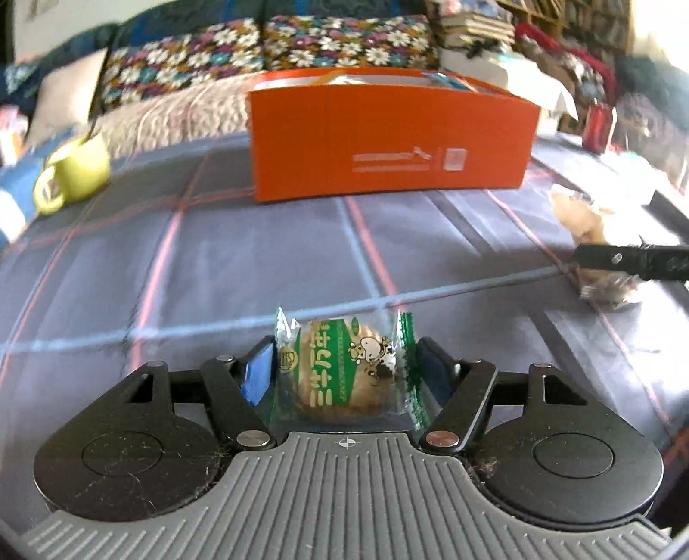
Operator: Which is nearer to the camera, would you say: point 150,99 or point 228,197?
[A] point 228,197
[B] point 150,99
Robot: [A] point 228,197
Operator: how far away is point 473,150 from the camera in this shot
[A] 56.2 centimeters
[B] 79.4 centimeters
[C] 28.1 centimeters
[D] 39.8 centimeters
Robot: [C] 28.1 centimeters
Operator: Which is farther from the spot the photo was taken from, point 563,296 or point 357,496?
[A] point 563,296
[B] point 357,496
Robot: [A] point 563,296
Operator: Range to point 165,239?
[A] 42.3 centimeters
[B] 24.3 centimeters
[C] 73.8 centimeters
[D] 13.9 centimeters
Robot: [B] 24.3 centimeters
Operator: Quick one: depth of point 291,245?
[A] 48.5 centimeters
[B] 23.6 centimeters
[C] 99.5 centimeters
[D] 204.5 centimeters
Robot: [B] 23.6 centimeters
